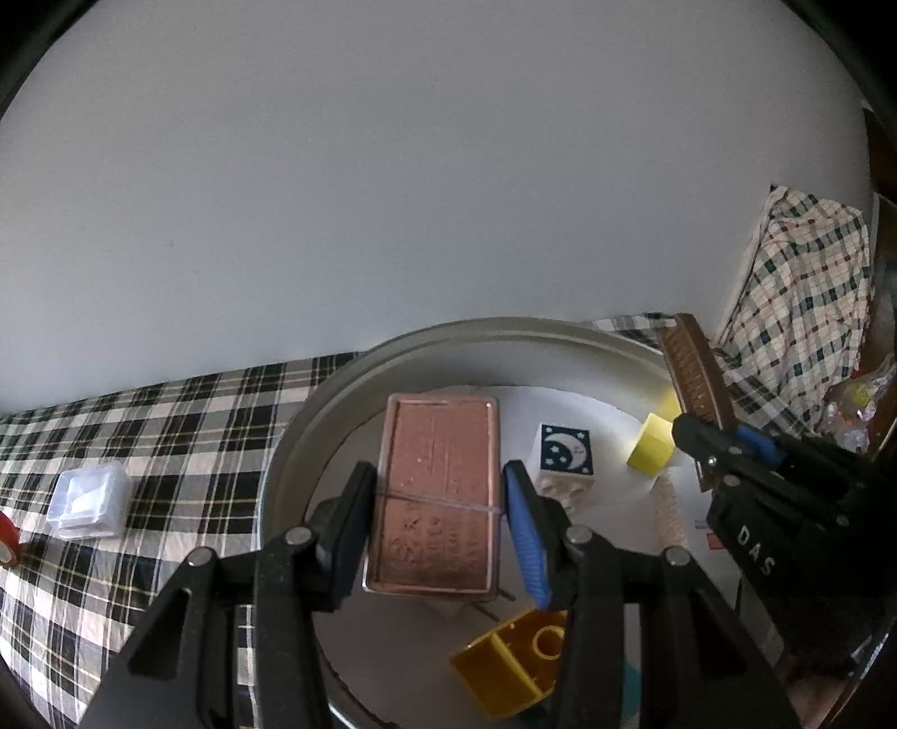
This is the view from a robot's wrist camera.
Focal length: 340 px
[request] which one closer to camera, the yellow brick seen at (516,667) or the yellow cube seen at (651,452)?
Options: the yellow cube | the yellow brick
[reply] the yellow brick
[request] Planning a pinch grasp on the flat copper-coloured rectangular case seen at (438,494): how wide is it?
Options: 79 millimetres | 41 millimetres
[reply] 41 millimetres
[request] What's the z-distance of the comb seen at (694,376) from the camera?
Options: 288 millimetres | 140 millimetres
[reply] 140 millimetres
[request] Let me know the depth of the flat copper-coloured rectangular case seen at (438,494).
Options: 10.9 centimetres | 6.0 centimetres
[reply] 10.9 centimetres
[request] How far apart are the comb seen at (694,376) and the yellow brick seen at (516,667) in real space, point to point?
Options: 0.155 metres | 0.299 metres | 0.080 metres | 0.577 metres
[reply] 0.155 metres
